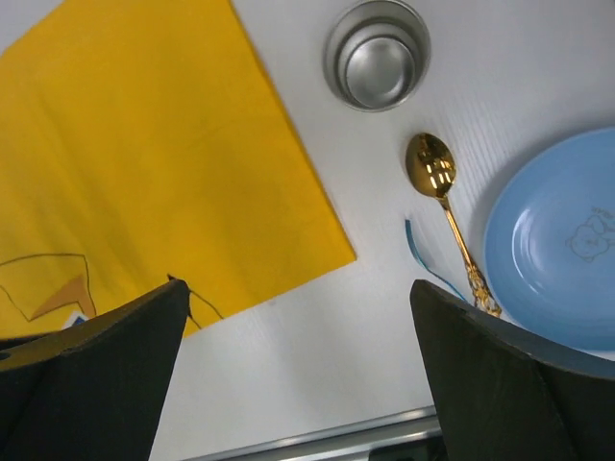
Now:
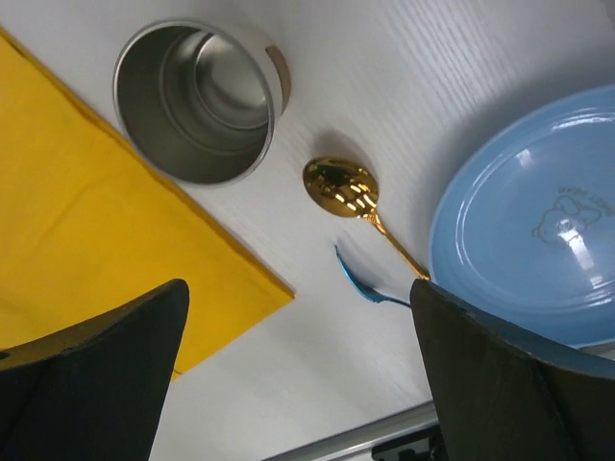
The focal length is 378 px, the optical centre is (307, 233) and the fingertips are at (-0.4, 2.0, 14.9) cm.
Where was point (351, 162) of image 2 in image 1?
[444, 144]
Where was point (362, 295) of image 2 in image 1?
[416, 269]
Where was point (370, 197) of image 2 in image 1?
[449, 175]
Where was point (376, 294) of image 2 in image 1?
[428, 272]
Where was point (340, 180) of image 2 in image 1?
[436, 149]
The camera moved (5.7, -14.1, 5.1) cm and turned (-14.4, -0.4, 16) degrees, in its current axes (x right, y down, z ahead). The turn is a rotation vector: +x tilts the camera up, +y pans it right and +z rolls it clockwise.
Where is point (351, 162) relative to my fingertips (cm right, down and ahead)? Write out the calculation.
In image 1: (444, 144)
Lens distortion: small
Corrected for the turn = (444, 144) rotated by (14.4, 0.4, -16) degrees = (415, -5)
Shift in y = -5 − 162 = -167 px
Pixels from centre = -5 − 233 = -238 px
Depth = (focal length × move down − pixels from centre × move ahead) ÷ shift = (378 × (-14.1) − (-238) × 5.1) ÷ (-167) = (-5329.8 − (-1213.8)) ÷ (-167) = -4116 ÷ (-167) = 24.6 cm
Right of the camera = (x − centre x) × depth ÷ focal length = (351 − 307) × 24.6 ÷ 378 = 2.9 cm
Down from the camera = (y − centre y) × depth ÷ focal length = (162 − 233) × 24.6 ÷ 378 = -4.6 cm
From the fingertips = (right, down, depth) − fingertips = (2.9, -4.6, 24.6) − (-0.4, 2.0, 14.9) = (3.3, -6.6, 9.7) cm
Would the fingertips close on that exact spot? no
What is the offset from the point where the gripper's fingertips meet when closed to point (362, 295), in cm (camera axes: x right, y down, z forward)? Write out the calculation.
In image 1: (416, 269)
Lens distortion: small
Corrected for the turn = (416, 269) rotated by (14.4, 0.4, -16) degrees = (413, 142)
Shift in y = 142 − 295 = -153 px
Pixels from centre = 142 − 233 = -91 px
Depth = (focal length × move down − pixels from centre × move ahead) ÷ shift = (378 × (-14.1) − (-91) × 5.1) ÷ (-153) = (-5329.8 − (-464.1)) ÷ (-153) = -4865.7 ÷ (-153) = 31.8 cm
Right of the camera = (x − centre x) × depth ÷ focal length = (362 − 307) × 31.8 ÷ 378 = 4.6 cm
Down from the camera = (y − centre y) × depth ÷ focal length = (295 − 233) × 31.8 ÷ 378 = 5.2 cm
From the fingertips = (right, down, depth) − fingertips = (4.6, 5.2, 31.8) − (-0.4, 2.0, 14.9) = (5.0, 3.2, 16.9) cm
Would the fingertips close on that exact spot? no
